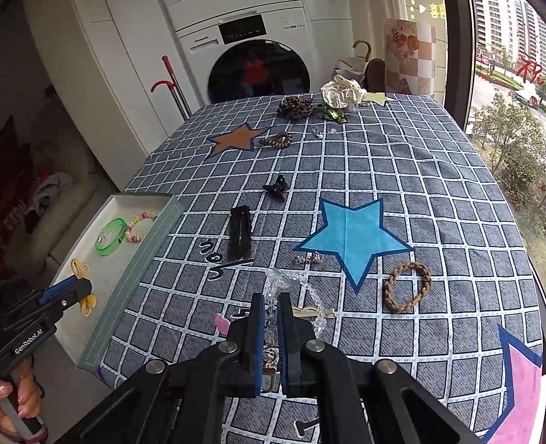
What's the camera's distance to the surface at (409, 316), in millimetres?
184 millimetres from the camera.
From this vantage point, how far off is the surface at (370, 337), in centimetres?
Around 18.1 centimetres.
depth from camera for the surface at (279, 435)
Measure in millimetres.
Looks like 137 millimetres.
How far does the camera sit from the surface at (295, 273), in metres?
That's 0.243 metres.
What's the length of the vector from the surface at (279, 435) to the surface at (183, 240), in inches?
~10.6 inches
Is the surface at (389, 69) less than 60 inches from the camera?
yes
